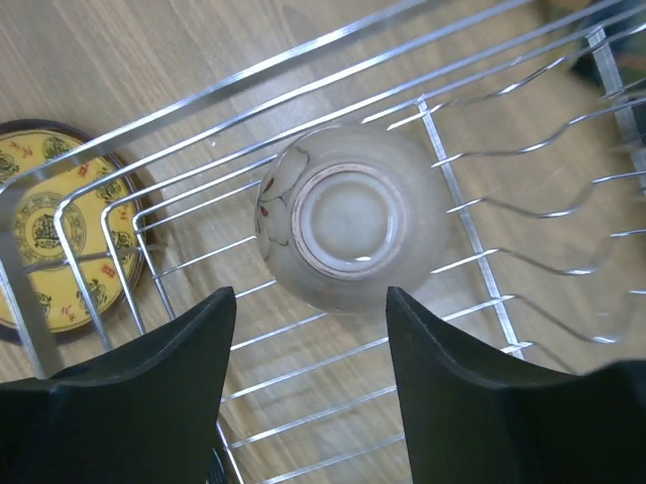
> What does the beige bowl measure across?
3.8 inches.
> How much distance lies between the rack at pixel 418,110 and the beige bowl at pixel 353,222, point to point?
4.9 inches.
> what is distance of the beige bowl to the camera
7.1 inches.
